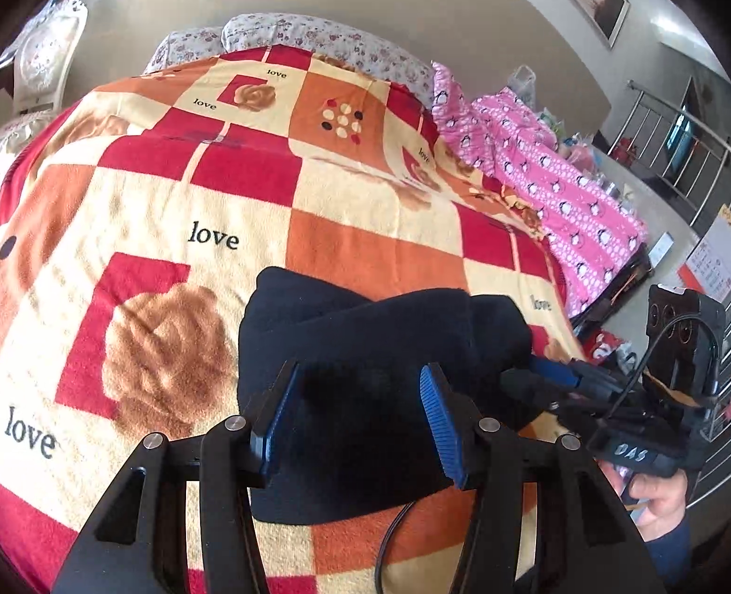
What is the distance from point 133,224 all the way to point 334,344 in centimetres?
24.7

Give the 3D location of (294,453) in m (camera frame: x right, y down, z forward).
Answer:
(-0.034, 0.074, 0.120)

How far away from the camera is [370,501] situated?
114 millimetres

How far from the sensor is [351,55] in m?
0.705

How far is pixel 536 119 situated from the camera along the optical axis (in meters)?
1.068

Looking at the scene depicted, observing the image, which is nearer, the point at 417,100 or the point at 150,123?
the point at 150,123

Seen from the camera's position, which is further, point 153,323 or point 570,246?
point 570,246

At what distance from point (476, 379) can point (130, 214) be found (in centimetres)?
34.4

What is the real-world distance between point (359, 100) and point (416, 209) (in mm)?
527

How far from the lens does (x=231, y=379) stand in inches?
6.94

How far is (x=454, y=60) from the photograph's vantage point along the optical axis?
968 millimetres

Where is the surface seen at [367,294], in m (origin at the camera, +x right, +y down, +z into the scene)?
(0.002, -0.003, 0.299)

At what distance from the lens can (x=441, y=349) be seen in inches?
6.43

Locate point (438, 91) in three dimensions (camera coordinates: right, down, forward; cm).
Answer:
(26.7, -74.3, 82.7)

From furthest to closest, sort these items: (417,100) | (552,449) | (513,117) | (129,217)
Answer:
(513,117) > (417,100) > (129,217) > (552,449)

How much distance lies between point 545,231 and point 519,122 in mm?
588

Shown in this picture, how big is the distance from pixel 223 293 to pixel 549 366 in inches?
10.44

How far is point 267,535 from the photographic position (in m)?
0.114

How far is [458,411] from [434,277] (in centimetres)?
29.5

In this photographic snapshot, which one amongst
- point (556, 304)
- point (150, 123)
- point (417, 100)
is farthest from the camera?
point (417, 100)

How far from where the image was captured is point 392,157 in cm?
70.1

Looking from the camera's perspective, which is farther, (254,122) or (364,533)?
(254,122)

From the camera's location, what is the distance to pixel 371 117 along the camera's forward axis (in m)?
0.691
